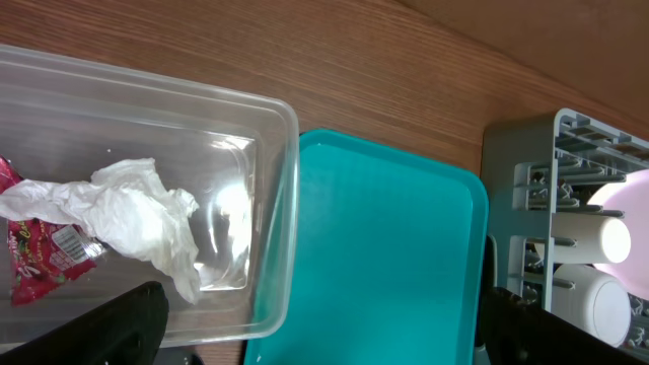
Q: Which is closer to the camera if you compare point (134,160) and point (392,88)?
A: point (134,160)
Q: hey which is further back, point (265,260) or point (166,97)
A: point (265,260)
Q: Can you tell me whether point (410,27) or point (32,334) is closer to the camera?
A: point (32,334)
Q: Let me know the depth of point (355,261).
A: 39.4 centimeters
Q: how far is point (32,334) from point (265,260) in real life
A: 19.9 centimeters
